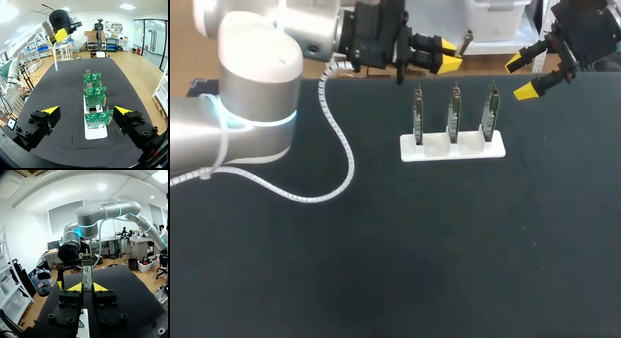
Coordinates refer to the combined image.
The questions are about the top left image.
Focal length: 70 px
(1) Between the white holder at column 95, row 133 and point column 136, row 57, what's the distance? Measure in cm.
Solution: 373 cm.
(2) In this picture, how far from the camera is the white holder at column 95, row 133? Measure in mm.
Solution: 219 mm.
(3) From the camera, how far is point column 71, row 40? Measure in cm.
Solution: 309 cm.
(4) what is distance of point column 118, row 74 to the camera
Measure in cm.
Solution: 49 cm.
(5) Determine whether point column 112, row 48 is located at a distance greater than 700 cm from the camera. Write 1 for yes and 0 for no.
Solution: 0
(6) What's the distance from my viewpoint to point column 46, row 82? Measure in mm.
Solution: 520 mm.
